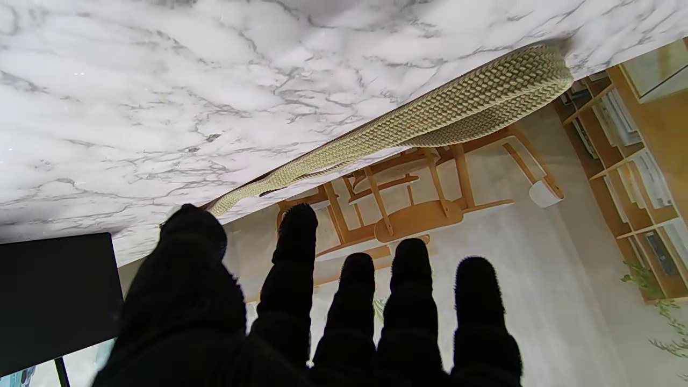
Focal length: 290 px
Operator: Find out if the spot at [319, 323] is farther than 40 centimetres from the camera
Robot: yes
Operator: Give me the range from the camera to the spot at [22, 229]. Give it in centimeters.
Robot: 30.9 centimetres
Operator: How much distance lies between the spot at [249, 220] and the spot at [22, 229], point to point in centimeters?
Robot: 44.2 centimetres
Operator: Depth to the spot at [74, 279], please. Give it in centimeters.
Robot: 37.7 centimetres
